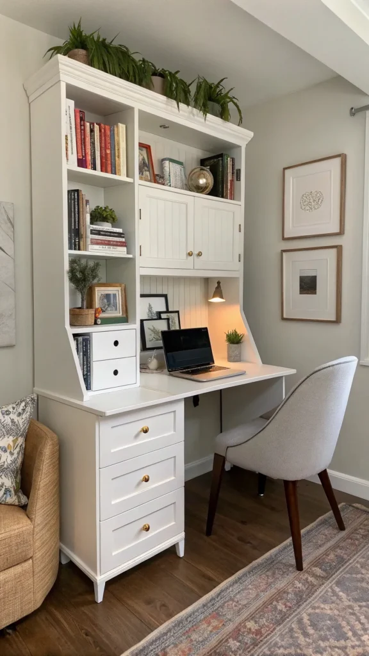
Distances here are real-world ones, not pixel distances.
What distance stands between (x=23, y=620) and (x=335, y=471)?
6.45 ft

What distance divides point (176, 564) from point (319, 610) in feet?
2.14

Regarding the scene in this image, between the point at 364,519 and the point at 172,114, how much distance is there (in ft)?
7.95

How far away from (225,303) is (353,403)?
3.33 ft

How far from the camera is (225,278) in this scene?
2.87m

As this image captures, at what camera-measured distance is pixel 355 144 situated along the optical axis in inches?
104

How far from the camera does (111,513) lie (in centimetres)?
182

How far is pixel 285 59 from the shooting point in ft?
8.16

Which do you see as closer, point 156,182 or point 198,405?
point 156,182

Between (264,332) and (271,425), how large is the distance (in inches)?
49.8

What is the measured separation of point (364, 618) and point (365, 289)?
1.66m

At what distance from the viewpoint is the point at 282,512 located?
2.54 metres

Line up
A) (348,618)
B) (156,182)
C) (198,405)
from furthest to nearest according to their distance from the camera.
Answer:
(198,405)
(156,182)
(348,618)

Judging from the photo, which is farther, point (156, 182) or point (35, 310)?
point (156, 182)

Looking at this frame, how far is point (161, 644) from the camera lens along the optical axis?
1.60 meters

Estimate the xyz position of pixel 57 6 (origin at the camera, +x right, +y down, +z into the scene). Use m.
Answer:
(-0.56, -1.42, 1.95)

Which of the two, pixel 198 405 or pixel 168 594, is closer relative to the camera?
pixel 168 594

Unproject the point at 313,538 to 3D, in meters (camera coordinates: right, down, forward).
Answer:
(0.66, 1.08, 2.26)

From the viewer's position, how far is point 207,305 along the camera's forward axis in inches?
120

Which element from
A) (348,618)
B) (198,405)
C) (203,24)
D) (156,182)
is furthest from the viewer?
(198,405)

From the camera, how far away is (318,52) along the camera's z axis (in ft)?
6.57

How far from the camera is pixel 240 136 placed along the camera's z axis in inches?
106

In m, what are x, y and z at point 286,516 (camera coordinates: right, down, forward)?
(0.58, 1.07, 2.50)
